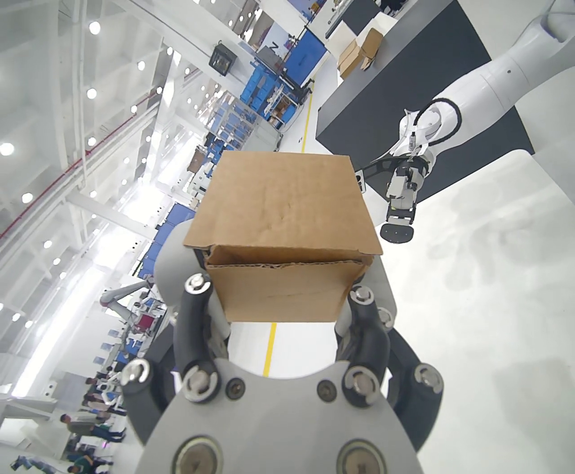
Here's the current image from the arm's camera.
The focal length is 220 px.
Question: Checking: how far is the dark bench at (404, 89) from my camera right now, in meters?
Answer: 0.887 m

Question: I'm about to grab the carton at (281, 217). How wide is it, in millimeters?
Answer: 87 mm

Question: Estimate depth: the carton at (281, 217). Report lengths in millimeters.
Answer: 103 mm

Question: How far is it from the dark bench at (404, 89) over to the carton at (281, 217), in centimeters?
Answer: 114.8 cm

